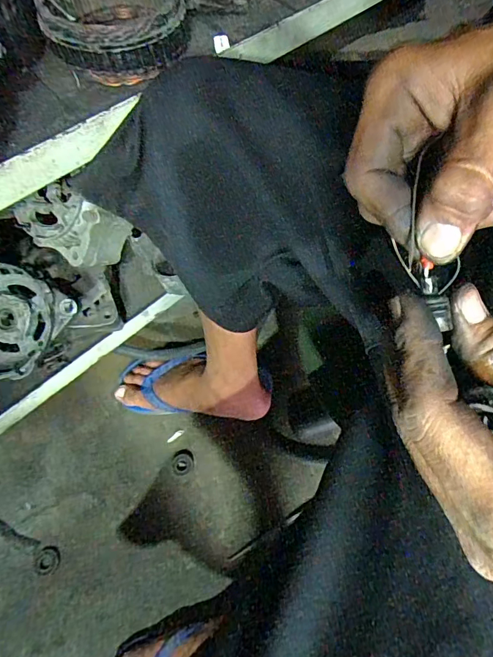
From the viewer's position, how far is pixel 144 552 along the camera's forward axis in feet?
2.277

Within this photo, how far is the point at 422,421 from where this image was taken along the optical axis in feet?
0.467

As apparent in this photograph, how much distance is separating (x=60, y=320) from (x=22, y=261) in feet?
0.482

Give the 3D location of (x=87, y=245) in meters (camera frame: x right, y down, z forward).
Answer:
(-0.192, -0.108, 0.558)

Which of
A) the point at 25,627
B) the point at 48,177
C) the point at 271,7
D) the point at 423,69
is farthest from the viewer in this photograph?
the point at 25,627

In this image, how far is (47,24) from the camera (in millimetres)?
374

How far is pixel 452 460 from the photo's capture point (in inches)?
5.42

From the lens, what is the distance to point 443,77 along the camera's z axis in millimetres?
151

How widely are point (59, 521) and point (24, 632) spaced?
0.126 meters

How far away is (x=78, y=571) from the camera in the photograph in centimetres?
69.5

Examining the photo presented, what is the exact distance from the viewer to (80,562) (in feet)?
2.291

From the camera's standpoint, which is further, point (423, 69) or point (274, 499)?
point (274, 499)

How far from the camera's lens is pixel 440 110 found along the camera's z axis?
156 millimetres

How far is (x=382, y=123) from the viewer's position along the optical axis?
0.539 feet

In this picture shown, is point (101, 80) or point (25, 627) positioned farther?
point (25, 627)

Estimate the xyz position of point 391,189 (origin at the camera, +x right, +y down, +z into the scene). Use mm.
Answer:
(62, -60, 170)

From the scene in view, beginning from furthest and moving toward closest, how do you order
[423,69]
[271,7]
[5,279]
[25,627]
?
1. [25,627]
2. [5,279]
3. [271,7]
4. [423,69]

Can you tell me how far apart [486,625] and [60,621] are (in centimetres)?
64.6

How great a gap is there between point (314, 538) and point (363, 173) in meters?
0.191

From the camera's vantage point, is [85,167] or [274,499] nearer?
[85,167]

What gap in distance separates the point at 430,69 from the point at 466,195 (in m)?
0.056

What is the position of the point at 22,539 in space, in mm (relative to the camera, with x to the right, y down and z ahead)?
(-308, 290, 717)

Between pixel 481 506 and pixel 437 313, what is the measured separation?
6.9cm
